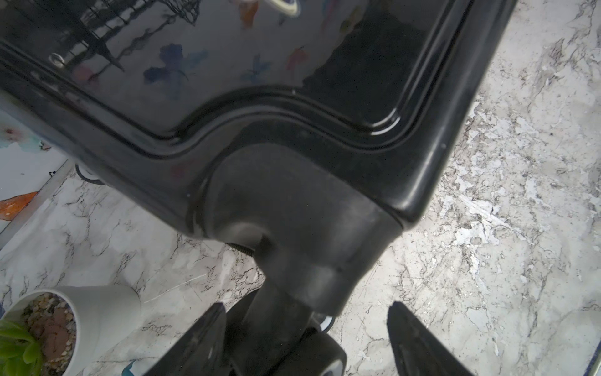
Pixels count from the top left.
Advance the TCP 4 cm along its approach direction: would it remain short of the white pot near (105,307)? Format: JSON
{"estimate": true}
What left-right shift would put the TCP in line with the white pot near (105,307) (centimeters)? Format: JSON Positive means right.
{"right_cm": -22.1}
